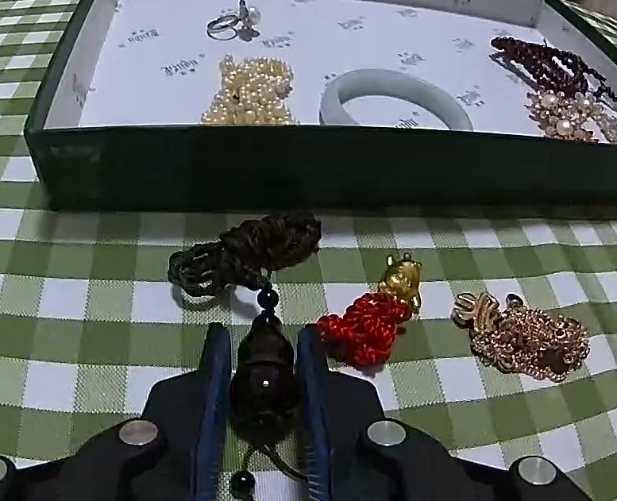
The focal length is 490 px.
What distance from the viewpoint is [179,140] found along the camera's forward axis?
0.14 metres

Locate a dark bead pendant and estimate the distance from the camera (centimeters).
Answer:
[263,383], 11.2 centimeters

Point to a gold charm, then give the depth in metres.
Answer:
(364,327), 0.133 metres

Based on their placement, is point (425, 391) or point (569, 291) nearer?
point (425, 391)

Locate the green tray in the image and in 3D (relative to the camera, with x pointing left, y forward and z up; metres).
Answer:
[345,176], at (-0.012, 0.160, 0.024)

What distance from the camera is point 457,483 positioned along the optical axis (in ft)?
0.22

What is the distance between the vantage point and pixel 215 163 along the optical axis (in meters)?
0.14

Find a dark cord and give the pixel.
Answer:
[249,244]

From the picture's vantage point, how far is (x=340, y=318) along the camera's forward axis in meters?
0.14

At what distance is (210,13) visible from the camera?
0.26m

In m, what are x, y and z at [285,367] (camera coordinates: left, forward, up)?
(0.005, 0.116, -0.028)

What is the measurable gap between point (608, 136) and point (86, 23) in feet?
0.95

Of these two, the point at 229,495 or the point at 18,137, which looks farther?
the point at 18,137

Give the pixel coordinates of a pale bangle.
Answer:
(396, 101)

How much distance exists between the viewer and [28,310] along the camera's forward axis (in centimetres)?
12.6

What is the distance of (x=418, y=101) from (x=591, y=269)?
0.371ft

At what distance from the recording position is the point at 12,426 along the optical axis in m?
0.10

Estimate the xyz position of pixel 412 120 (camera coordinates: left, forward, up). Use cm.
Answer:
(-4.9, 21.7, 5.9)

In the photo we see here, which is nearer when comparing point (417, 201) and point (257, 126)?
point (257, 126)

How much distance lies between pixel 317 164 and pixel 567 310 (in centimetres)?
10.5

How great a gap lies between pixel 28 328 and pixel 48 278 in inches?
0.73

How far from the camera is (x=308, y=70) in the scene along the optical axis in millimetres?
232
